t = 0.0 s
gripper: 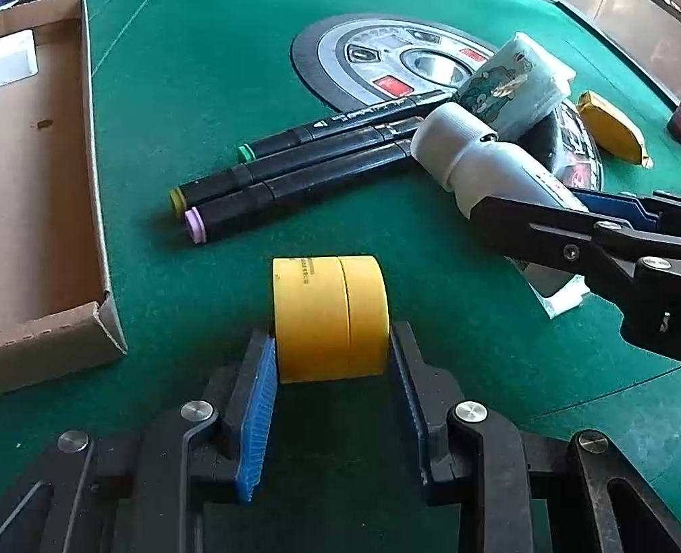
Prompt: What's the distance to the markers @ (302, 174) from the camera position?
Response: 18.0 centimeters.

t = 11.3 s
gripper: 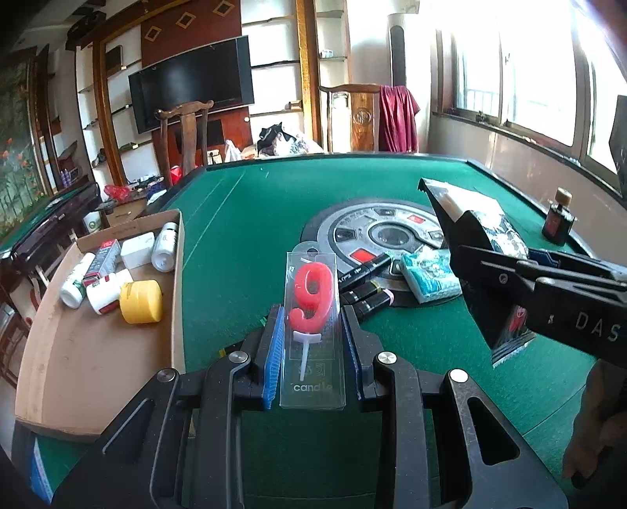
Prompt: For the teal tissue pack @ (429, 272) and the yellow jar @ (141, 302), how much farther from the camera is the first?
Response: 3.7 centimeters.

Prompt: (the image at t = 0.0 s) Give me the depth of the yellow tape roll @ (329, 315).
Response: 11.3 centimeters.

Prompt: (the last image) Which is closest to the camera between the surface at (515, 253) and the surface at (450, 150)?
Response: The surface at (515, 253).

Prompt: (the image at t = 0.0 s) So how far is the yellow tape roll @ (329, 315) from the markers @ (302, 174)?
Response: 8.8 centimeters.

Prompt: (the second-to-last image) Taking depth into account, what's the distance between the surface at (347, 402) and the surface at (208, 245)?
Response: 8.5 centimeters.

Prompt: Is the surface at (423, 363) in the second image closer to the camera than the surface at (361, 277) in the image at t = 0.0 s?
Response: Nope.

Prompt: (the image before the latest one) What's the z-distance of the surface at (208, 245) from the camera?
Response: 16.7 centimeters.

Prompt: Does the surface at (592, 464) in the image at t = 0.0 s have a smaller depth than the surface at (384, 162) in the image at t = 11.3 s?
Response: Yep.

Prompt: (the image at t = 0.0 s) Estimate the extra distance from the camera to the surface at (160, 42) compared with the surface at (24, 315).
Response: 13.4 centimeters.

